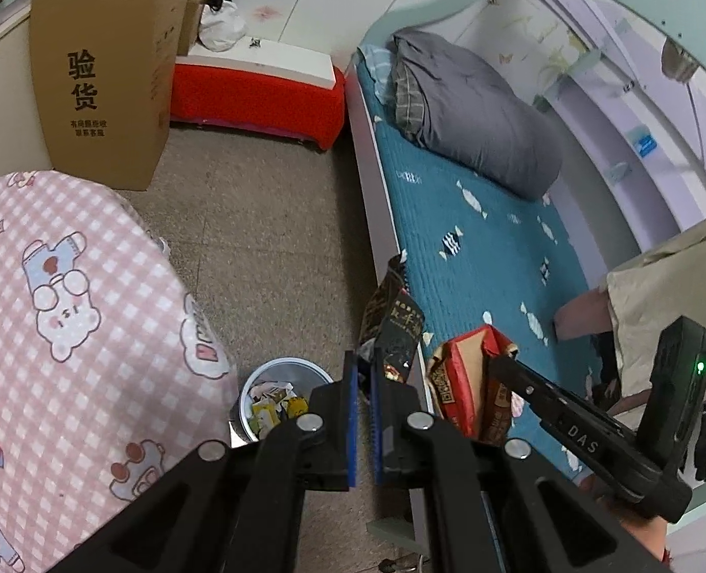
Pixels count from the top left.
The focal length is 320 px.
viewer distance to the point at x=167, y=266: 266 mm.
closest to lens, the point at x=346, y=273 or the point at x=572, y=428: The point at x=572, y=428.
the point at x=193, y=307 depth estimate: 274 mm.
